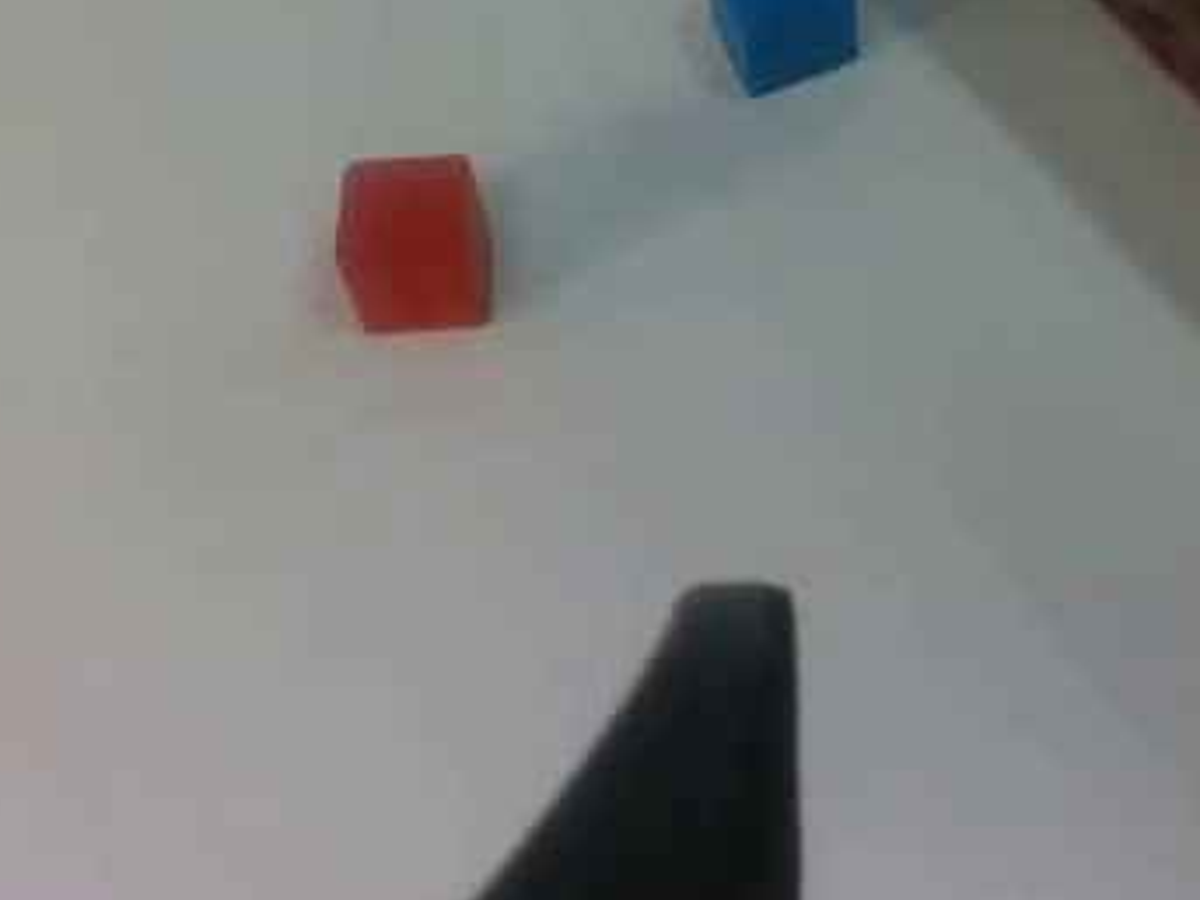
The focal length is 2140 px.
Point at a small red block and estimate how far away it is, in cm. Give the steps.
Pixel: (414, 229)
Edges: (414, 159), (414, 330)
Size in the image = 330 - 159 = 171 px
Actual size ≈ 3.9 cm
Distance = focal length · actual size / size in the image = 2140 · 3.9 / 171 = 48.8 cm
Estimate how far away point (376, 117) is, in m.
0.537
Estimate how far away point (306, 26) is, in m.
0.559
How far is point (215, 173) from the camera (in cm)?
52.7
